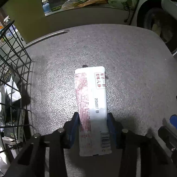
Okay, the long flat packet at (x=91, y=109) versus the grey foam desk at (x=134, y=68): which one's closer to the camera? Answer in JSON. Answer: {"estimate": "long flat packet"}
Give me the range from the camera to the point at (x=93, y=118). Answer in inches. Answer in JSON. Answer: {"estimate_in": 5}
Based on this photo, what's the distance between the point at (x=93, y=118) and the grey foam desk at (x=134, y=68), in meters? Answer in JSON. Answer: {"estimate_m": 0.14}
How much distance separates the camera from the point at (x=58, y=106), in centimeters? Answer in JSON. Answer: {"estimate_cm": 14}
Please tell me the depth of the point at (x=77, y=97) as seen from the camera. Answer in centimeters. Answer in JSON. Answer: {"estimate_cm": 13}
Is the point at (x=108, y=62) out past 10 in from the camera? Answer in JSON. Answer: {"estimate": false}
